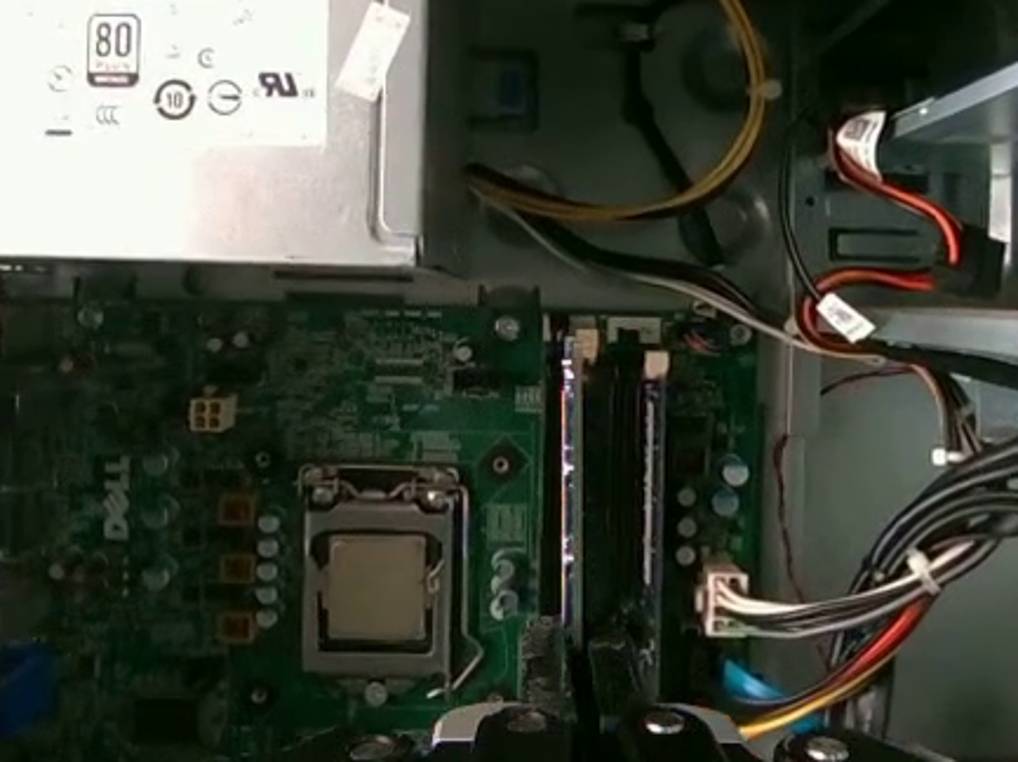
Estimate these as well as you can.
In this image, the depth of the CPU socket is roughly twenty-nine centimetres.
Measured across, the CPU socket comes to five centimetres.
